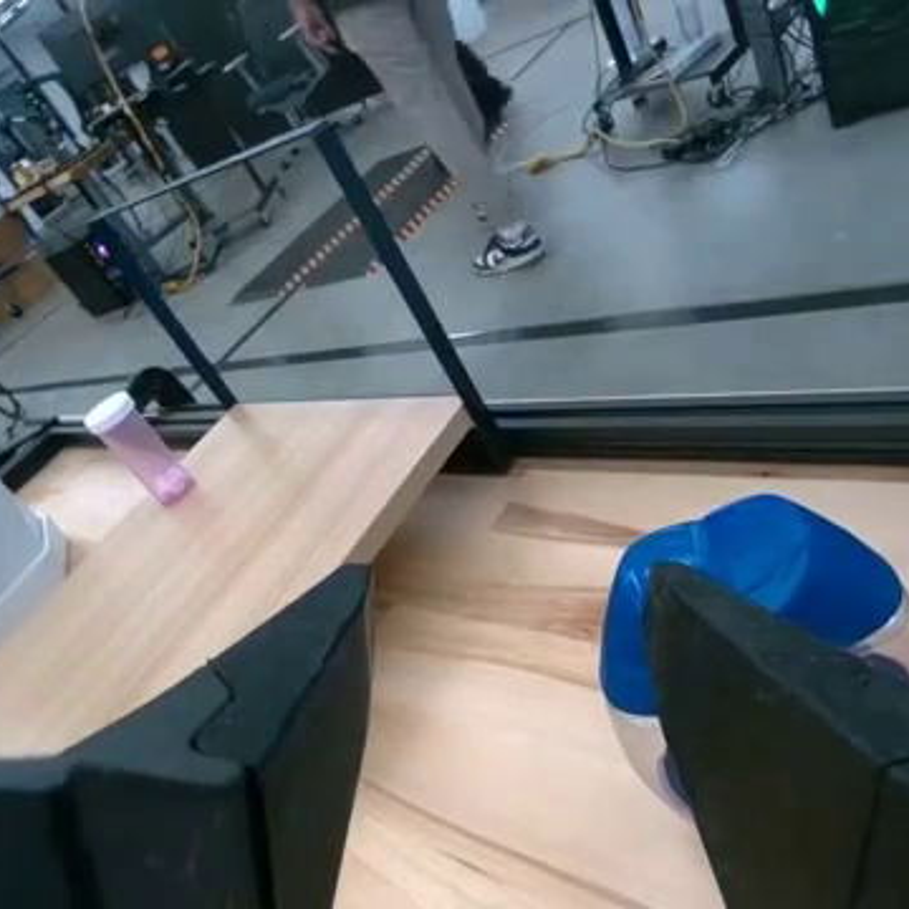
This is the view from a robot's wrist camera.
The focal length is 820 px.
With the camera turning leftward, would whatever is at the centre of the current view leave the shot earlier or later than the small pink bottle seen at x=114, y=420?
Earlier.
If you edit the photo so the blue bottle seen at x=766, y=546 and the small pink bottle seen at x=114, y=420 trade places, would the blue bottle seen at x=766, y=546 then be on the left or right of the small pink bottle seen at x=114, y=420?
Left.
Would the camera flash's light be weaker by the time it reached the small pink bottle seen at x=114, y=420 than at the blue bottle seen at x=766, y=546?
Yes.
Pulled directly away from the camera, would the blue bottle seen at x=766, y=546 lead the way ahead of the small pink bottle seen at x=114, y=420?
No.
